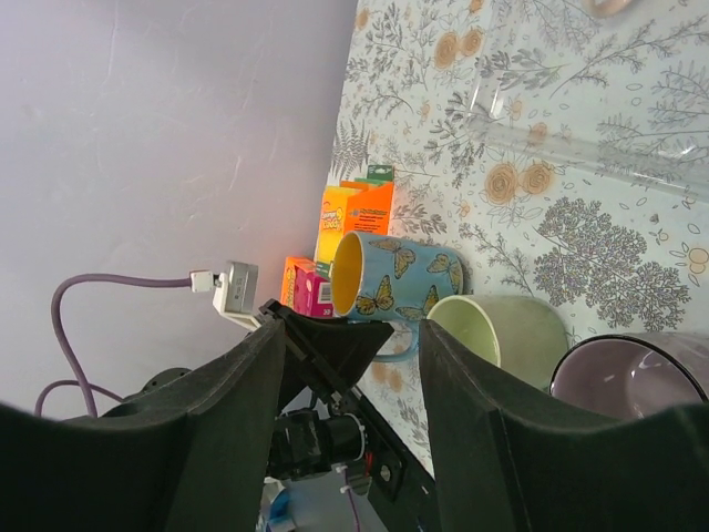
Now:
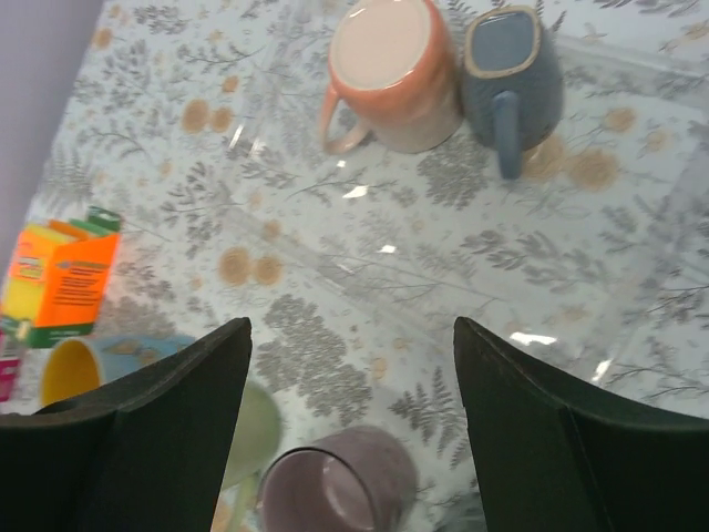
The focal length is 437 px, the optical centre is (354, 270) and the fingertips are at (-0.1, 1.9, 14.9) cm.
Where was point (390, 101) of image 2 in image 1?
out of view
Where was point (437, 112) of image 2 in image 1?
out of view
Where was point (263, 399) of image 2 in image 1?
[546, 312]
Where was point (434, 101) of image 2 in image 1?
out of view
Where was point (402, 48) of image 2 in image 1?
out of view
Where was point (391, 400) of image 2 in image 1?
out of view
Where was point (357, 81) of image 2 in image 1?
out of view
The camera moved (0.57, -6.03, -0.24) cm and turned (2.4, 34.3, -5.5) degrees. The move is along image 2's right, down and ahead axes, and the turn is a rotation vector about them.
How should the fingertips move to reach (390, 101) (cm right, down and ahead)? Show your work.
In image 1: out of view, so can't triangulate
Depth ≈ 28.6 cm
Right of the camera ≈ 2.3 cm
Down from the camera ≈ -11.2 cm
Offset = (right, down, depth) - fingertips = (2.3, -11.2, 28.6) - (-0.1, 1.9, 14.9) = (2.4, -13.1, 13.7) cm
Is that point where the fingertips would close? no
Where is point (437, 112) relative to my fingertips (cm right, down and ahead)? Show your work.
In image 1: out of view, so can't triangulate
Depth ≈ 31.3 cm
Right of the camera = (x - centre x) · depth / focal length = (437 - 354) · 31.3 / 437 = 5.9 cm
Down from the camera = (y - centre y) · depth / focal length = (112 - 270) · 31.3 / 437 = -11.3 cm
Offset = (right, down, depth) - fingertips = (5.9, -11.3, 31.3) - (-0.1, 1.9, 14.9) = (6.0, -13.2, 16.4) cm
Is that point where the fingertips would close? no
